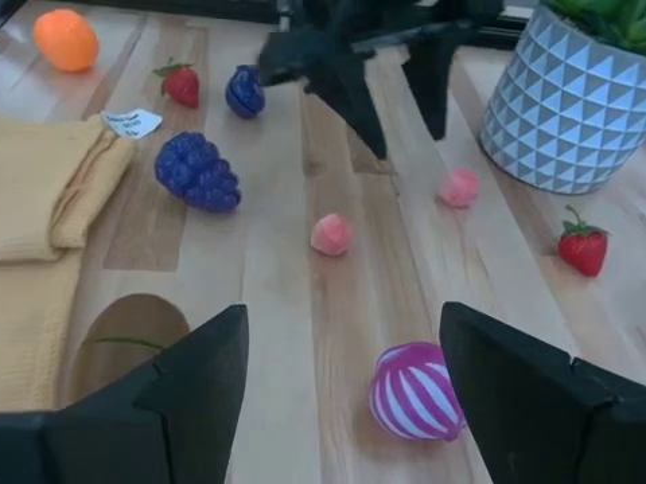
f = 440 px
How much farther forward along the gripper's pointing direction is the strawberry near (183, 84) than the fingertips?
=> 12.8 in
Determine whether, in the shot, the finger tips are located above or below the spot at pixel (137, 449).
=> above
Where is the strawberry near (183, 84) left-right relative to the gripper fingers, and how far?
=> 4.7 in left
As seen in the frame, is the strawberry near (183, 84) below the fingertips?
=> no
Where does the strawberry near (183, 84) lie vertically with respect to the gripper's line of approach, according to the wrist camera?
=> 2.1 in up
